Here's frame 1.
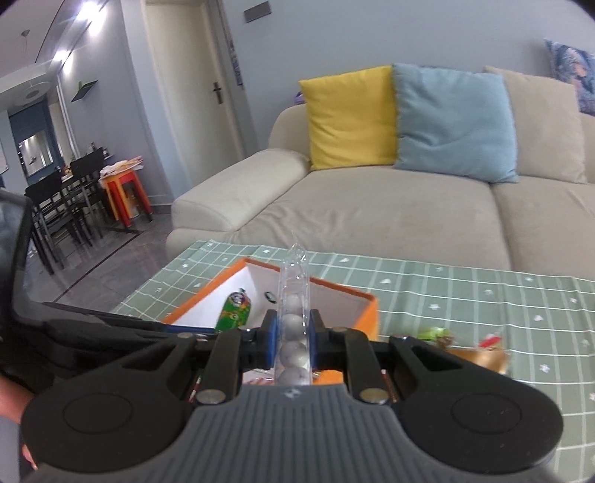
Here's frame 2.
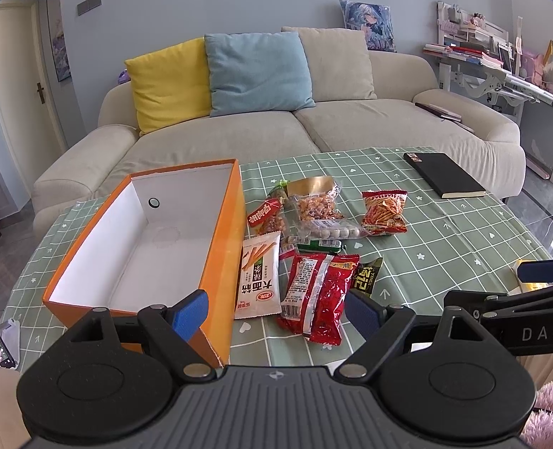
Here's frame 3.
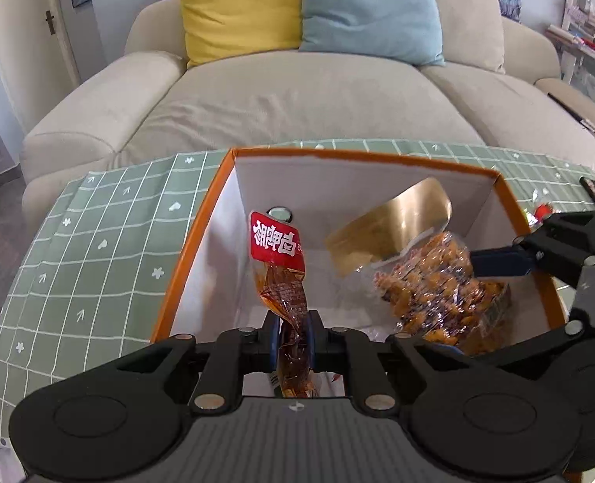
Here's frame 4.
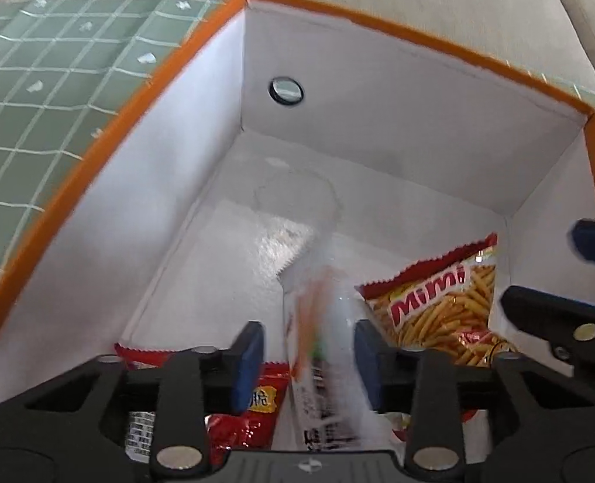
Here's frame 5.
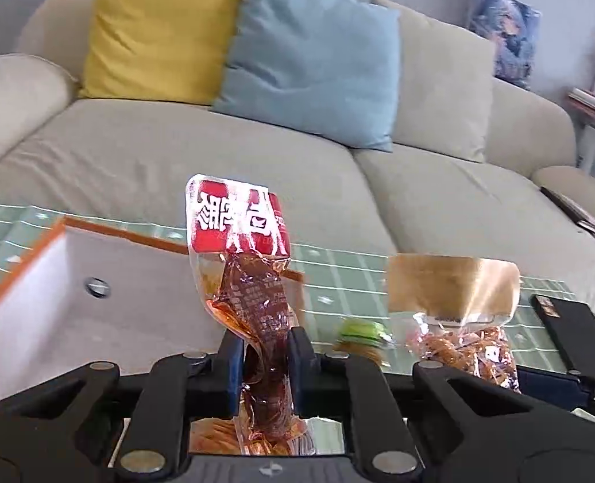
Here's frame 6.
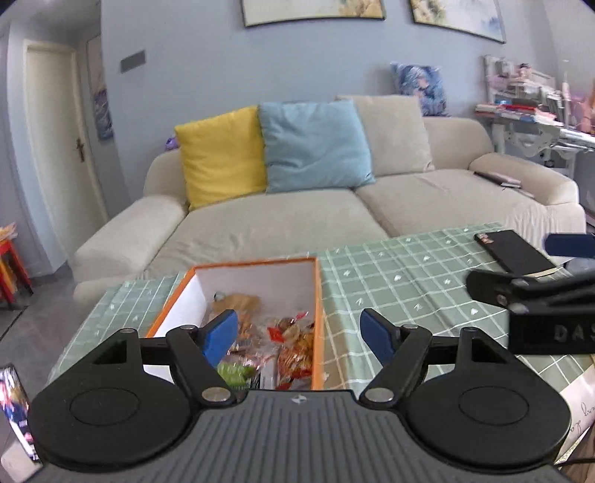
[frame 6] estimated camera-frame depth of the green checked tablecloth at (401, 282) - 519 mm
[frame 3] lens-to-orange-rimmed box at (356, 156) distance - 197 mm
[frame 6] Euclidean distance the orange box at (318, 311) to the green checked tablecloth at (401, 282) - 265 mm
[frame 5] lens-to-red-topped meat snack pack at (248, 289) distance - 153 mm
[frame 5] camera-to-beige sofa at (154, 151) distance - 729 mm
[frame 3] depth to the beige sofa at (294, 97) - 501 mm
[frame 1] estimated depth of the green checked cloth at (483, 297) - 377 mm
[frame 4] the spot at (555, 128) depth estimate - 214 mm
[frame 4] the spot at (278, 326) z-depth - 233 mm
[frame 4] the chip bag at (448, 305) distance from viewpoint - 172 mm
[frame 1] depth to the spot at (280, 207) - 825 mm
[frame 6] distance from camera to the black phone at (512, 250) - 515 mm
